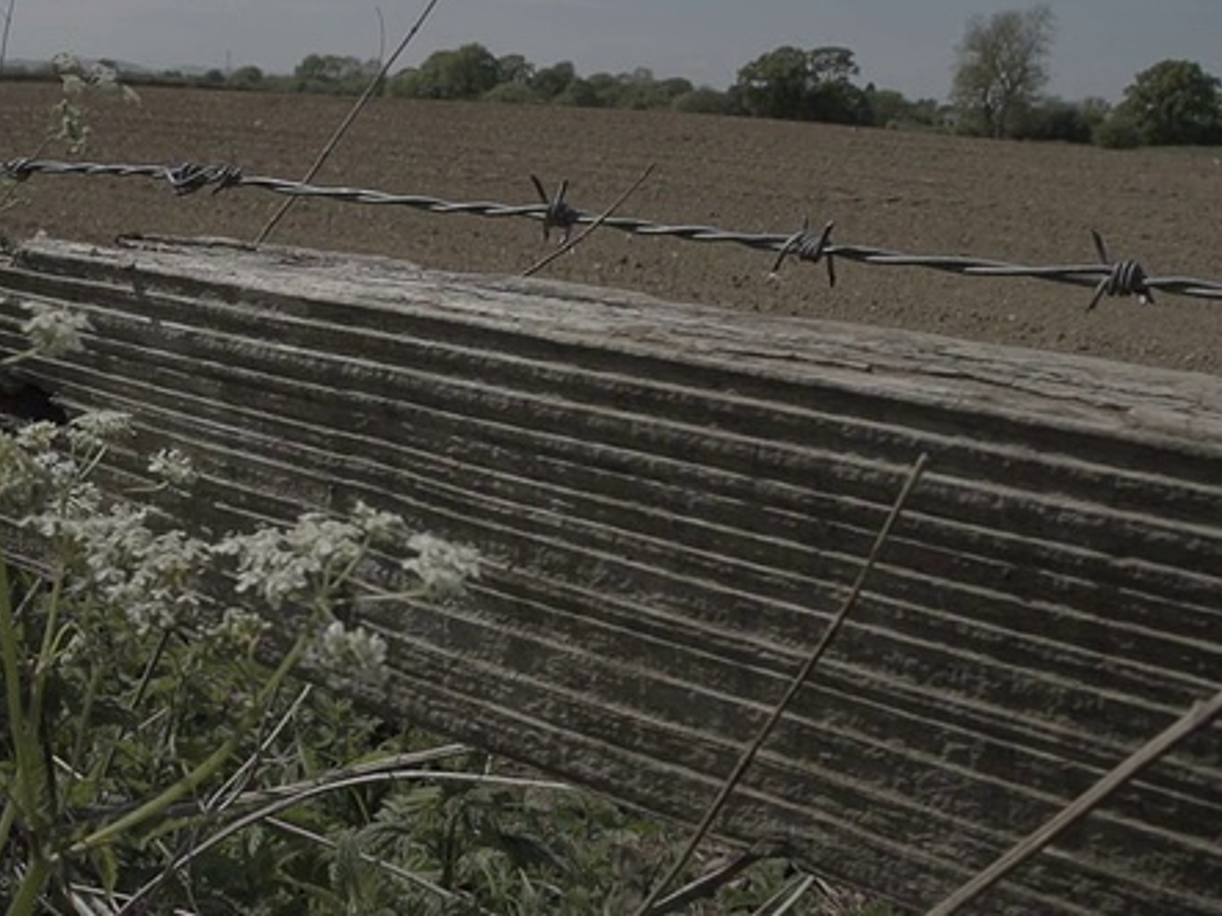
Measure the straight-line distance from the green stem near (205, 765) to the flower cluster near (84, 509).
about 9.6 centimeters
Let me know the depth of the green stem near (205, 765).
about 65.0 centimeters
